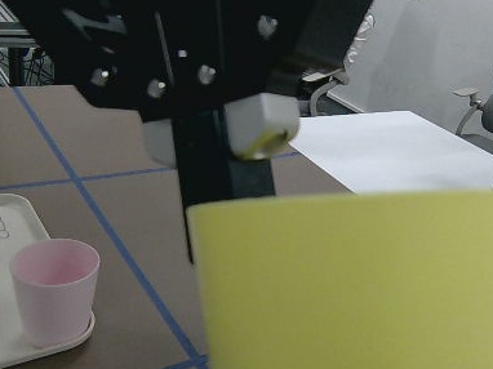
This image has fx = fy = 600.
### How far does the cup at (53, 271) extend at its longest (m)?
0.098 m

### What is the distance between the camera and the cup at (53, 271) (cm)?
58.1 cm

